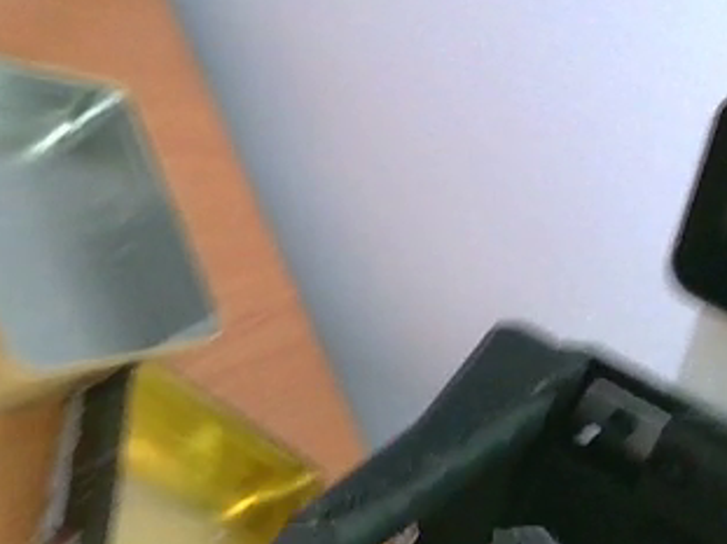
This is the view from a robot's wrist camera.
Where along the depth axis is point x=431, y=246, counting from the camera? approx. 82.6 centimeters
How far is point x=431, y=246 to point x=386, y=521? approx. 70.5 centimeters
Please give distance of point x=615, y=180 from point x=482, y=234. approx. 12.5 centimeters
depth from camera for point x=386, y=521 approx. 12.5 centimeters
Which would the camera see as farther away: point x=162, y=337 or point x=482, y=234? point x=482, y=234
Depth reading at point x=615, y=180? approx. 75.9 centimeters
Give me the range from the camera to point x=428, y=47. approx. 81.6 centimeters
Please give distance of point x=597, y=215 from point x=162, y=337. approx. 38.0 centimeters
